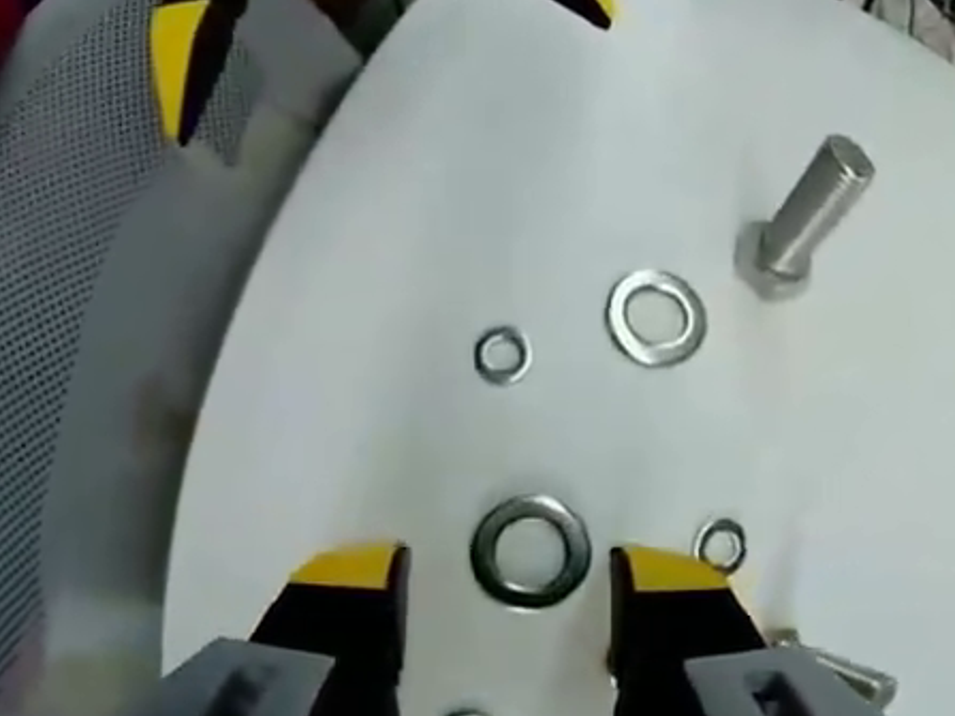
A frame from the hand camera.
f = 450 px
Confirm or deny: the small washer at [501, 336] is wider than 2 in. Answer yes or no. no
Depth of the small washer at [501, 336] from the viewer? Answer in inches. ~6.0 in
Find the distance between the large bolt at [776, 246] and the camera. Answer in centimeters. ~13.2 cm
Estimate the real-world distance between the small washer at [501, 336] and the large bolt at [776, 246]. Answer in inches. ~4.0 in
